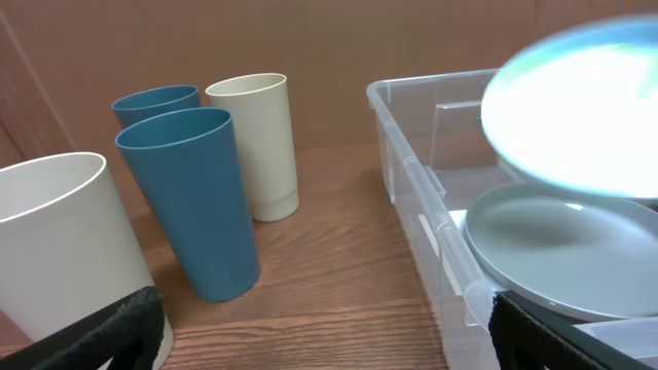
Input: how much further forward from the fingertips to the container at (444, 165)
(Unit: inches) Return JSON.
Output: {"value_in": 14.5}
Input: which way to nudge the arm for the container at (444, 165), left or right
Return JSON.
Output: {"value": "right"}
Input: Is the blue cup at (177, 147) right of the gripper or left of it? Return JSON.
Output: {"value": "left"}
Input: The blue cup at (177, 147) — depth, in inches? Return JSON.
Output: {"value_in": 9.1}
